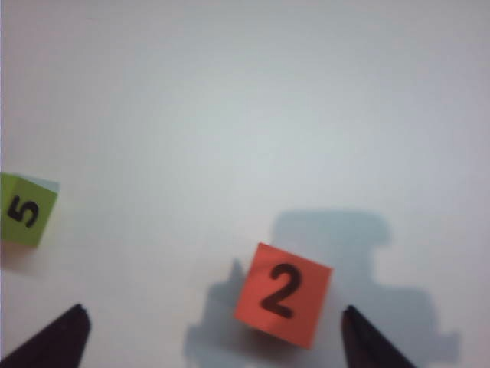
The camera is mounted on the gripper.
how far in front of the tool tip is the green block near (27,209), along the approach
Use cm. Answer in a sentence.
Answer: The fingertips would come level with the green block near (27,209) after a forward move of 17 cm.
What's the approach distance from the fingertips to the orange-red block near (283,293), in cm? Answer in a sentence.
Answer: The gripper's remaining advance to be level with the orange-red block near (283,293) is 9 cm.
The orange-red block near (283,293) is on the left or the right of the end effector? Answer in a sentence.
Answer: Measured against the claw, the orange-red block near (283,293) lies right.
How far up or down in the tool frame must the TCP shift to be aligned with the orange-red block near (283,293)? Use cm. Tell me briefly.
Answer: Shift 9 cm down.
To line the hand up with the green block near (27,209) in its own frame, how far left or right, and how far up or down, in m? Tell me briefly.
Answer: Go 0.18 m left and 0.09 m down.
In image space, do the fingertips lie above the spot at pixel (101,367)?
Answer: Yes.
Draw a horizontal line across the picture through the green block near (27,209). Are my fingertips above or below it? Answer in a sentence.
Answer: The fingertips appear below the green block near (27,209) in the picture.
